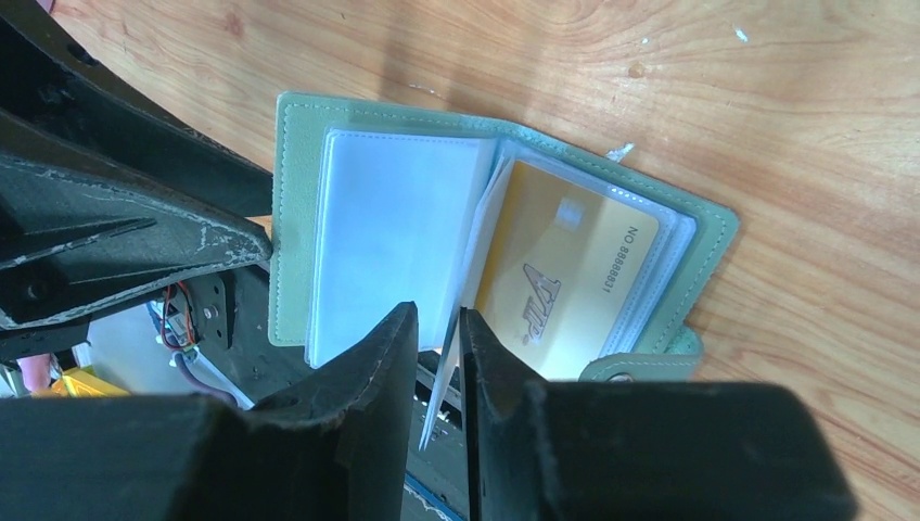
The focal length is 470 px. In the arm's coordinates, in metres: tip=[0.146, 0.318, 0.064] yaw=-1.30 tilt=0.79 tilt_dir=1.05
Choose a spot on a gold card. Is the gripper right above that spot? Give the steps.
Gold card: pixel (573, 239)
Spot straight below the gripper: (504, 273)
Gap right in the image: about 0.028 m
Gap up in the image: about 0.018 m
Image right, in the arm's axes = (cos(yaw), sin(yaw)) = (cos(-1.30), sin(-1.30)) = (0.267, -0.964)
Image up, in the arm's axes = (-sin(yaw), cos(yaw)) = (0.964, 0.267)
Move = gap right * image right + gap up * image up = 0.028 * (0.267, -0.964) + 0.018 * (0.964, 0.267) = (0.025, -0.022) m
Goal = tip + move = (0.146, 0.318) + (0.025, -0.022) = (0.171, 0.296) m
Length of the move = sqrt(0.025^2 + (-0.022)^2) = 0.033 m
Lined up (within 0.02 m)? 0.033 >= 0.02, so no
